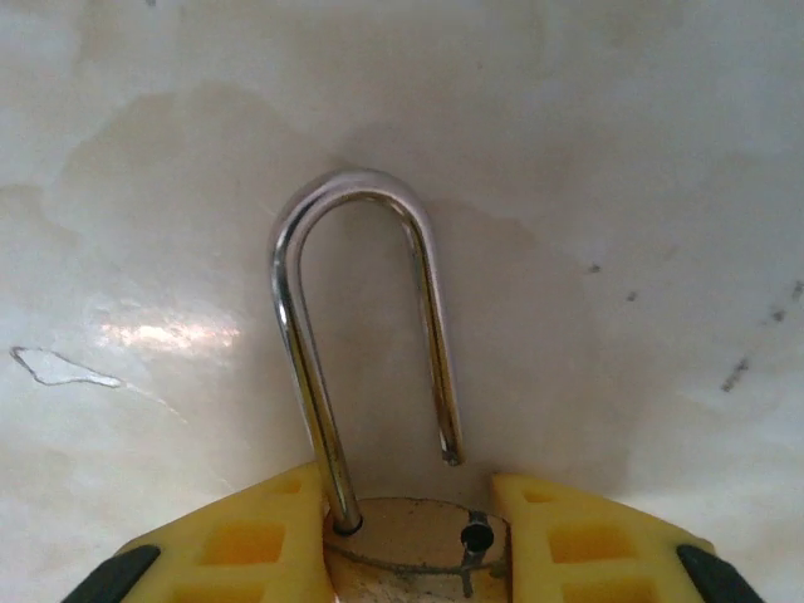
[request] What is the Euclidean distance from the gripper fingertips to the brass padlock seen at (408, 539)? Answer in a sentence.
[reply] Distance from the claw tips to the brass padlock seen at (408, 539) is estimated at 0.8 in.
